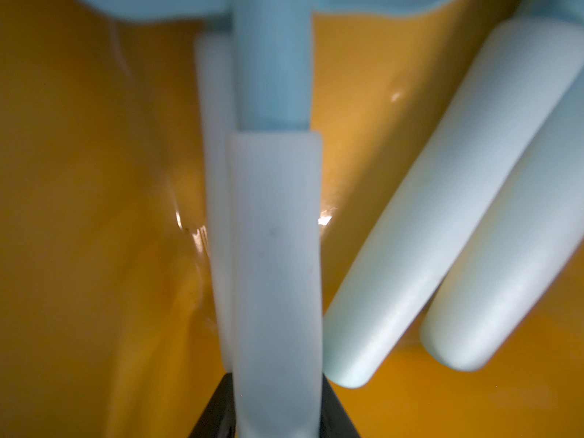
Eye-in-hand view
The real-world distance between point (474, 334) and point (416, 123) is approximately 7.0 cm.
Measured in 3D, the distance from point (433, 99) to point (416, 275) is 4.7 cm.
For point (433, 99) versus point (518, 411), closer to the camera is point (433, 99).
Point (430, 63) and point (476, 230) sit about 4.7 cm from each other.
In camera coordinates, point (476, 230) has a depth of 7.9 cm.
